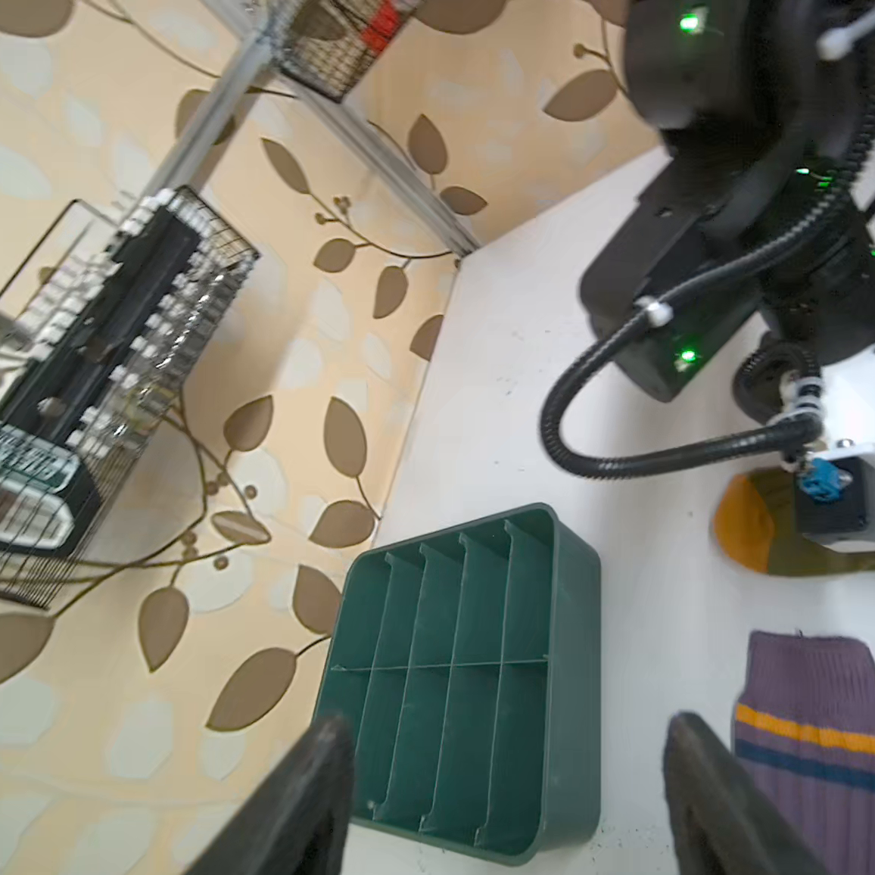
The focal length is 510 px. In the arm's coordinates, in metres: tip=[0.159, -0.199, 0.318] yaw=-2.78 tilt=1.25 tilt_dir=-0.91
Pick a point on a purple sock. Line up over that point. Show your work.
Purple sock: pixel (817, 745)
Spot straight below the gripper: (868, 832)
Error right in the picture: about -0.011 m
Error up in the picture: about 0.039 m
Picture right, in the arm's axes = (cos(yaw), sin(yaw)) = (cos(-2.78), sin(-2.78)) = (-0.935, -0.354)
Picture up, in the arm's axes = (-sin(yaw), cos(yaw)) = (0.354, -0.935)
Move = error right * picture right + error up * picture up = -0.011 * (-0.935, -0.354) + 0.039 * (0.354, -0.935) = (0.024, -0.033) m
Target = tip + move = (0.159, -0.199) + (0.024, -0.033) = (0.183, -0.232) m
Length of the move = sqrt(0.024^2 + (-0.033)^2) = 0.041 m
Lined up before the move (within 0.02 m)? 0.041 >= 0.02, so no
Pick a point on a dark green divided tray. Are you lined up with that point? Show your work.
Dark green divided tray: pixel (463, 667)
Spot straight below the gripper: (868, 832)
Error right in the picture: about -0.257 m
Error up in the picture: about 0.120 m
Picture right, in the arm's axes = (cos(yaw), sin(yaw)) = (cos(-2.78), sin(-2.78)) = (-0.935, -0.354)
Picture up, in the arm's axes = (-sin(yaw), cos(yaw)) = (0.354, -0.935)
Move = error right * picture right + error up * picture up = -0.257 * (-0.935, -0.354) + 0.120 * (0.354, -0.935) = (0.283, -0.021) m
Target = tip + move = (0.159, -0.199) + (0.283, -0.021) = (0.442, -0.220) m
Length of the move = sqrt(0.283^2 + (-0.021)^2) = 0.284 m
Lined up (within 0.02 m)? 0.284 >= 0.02, so no
